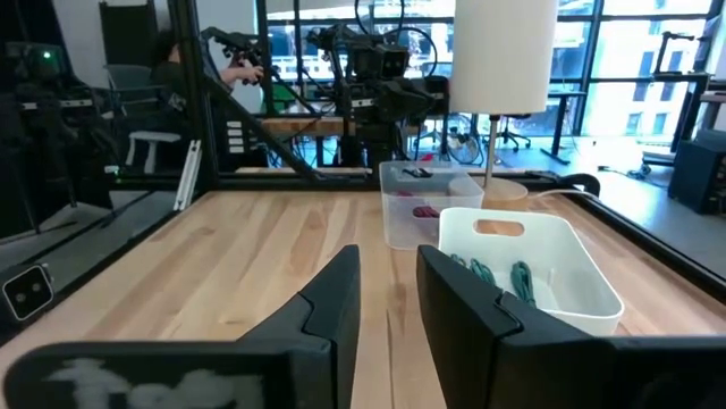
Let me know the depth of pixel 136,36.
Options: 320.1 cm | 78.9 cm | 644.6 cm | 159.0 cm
320.1 cm
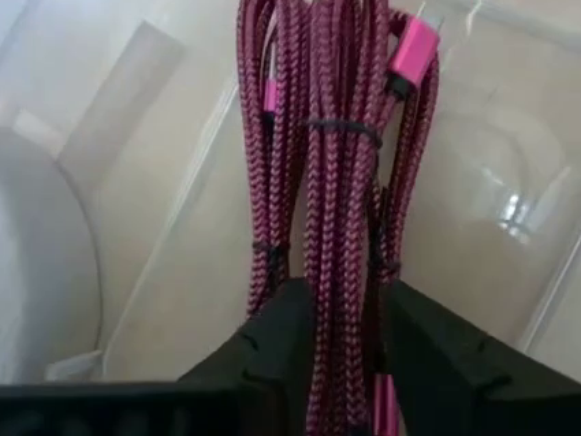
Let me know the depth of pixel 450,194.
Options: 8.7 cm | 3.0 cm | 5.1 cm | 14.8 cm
14.8 cm
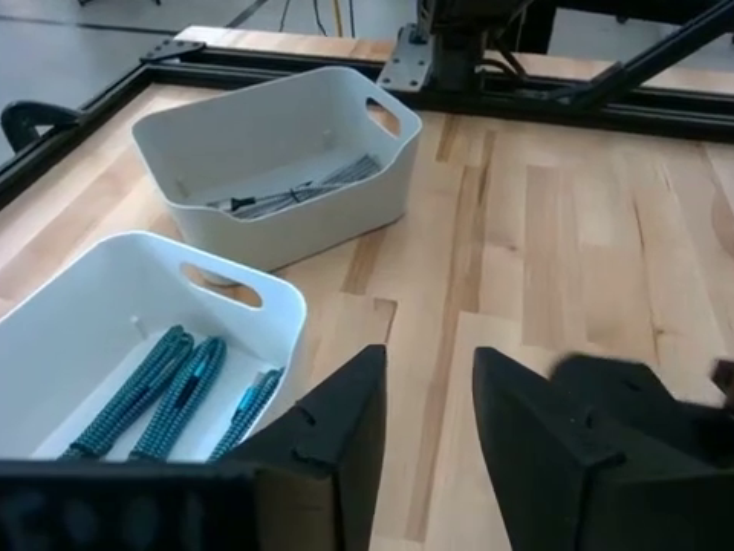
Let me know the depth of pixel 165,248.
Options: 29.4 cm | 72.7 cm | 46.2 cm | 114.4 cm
29.4 cm
